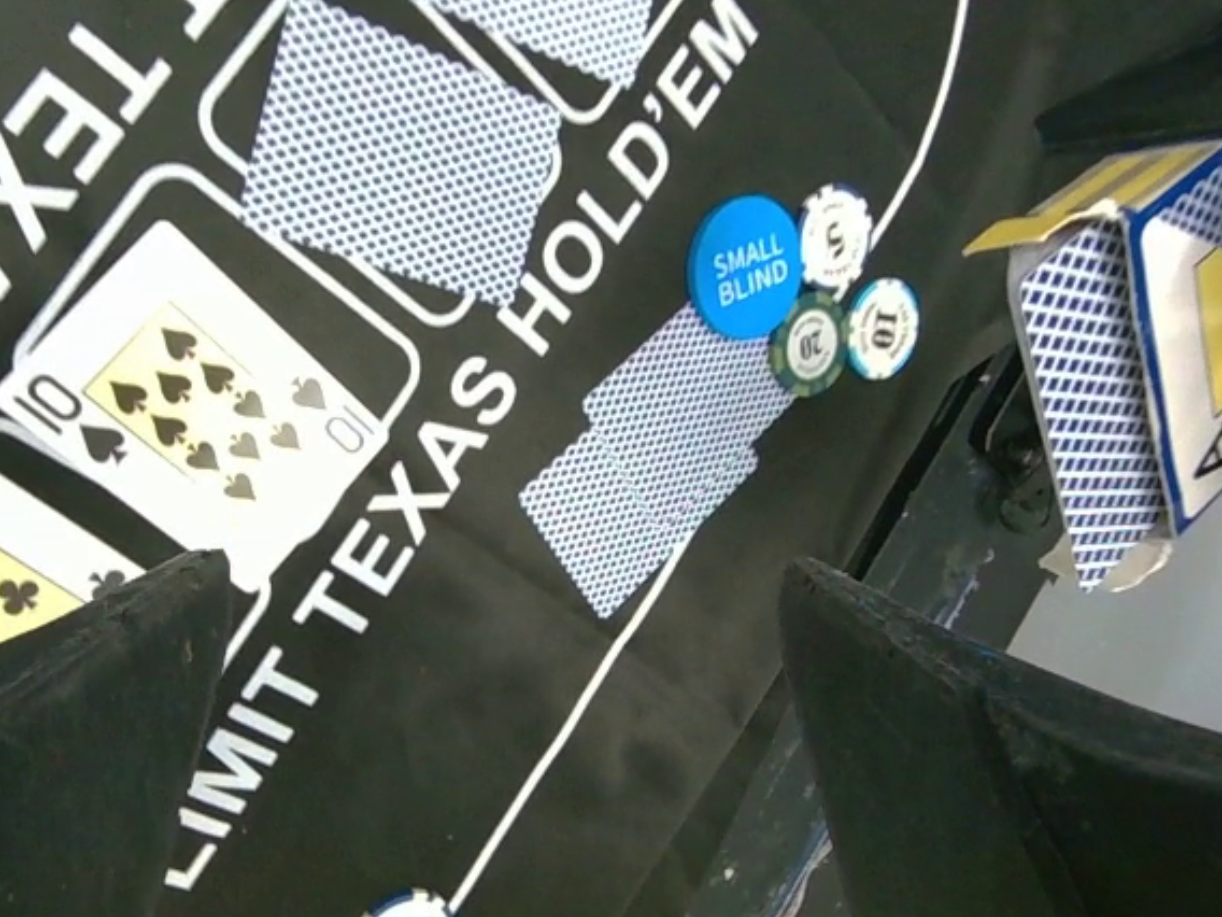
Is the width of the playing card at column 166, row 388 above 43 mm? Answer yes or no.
yes

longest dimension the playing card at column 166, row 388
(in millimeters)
approximately 88 mm

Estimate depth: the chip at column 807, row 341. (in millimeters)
approximately 353 mm

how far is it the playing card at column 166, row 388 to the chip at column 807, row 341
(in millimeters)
approximately 232 mm

